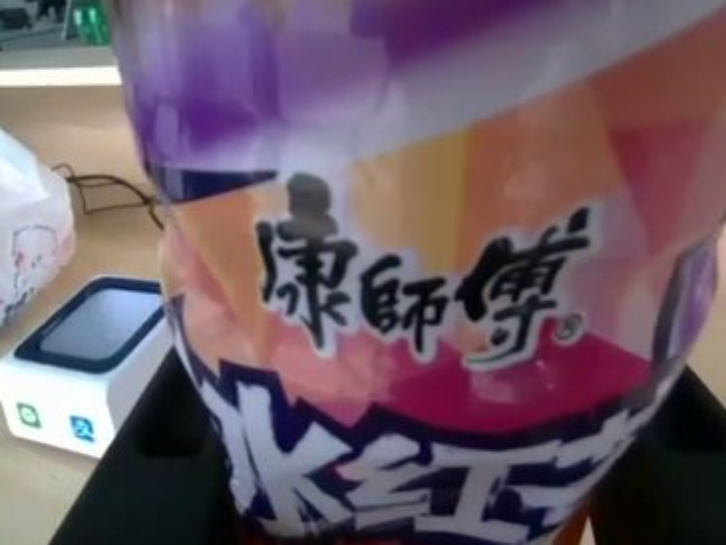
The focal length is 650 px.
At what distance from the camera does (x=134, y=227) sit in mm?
734

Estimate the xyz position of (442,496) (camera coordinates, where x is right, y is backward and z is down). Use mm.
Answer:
(9, -72, 25)

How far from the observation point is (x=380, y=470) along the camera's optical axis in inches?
2.75

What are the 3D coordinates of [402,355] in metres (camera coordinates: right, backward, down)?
(0.004, -0.063, 0.008)

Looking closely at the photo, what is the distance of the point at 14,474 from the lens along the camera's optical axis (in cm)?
39.7

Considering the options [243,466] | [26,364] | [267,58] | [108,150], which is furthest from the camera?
[108,150]

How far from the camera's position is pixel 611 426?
0.070 m

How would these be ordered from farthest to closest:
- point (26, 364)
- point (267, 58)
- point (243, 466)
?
1. point (26, 364)
2. point (243, 466)
3. point (267, 58)

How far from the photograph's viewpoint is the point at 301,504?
75mm

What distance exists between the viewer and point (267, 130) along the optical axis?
55mm

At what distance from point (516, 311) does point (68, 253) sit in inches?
25.06

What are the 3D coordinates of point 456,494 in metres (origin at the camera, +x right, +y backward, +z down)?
(0.010, -0.071, 0.025)

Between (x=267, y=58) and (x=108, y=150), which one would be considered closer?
(x=267, y=58)

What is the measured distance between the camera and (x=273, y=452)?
73 millimetres

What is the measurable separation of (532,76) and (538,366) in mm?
28

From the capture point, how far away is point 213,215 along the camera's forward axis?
0.061m

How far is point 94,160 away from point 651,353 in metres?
0.938

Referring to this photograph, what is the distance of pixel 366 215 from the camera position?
0.184 feet

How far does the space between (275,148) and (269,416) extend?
1.19 inches

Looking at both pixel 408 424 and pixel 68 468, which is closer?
pixel 408 424

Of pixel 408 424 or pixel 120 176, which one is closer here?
pixel 408 424

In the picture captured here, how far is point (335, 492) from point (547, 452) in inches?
0.94
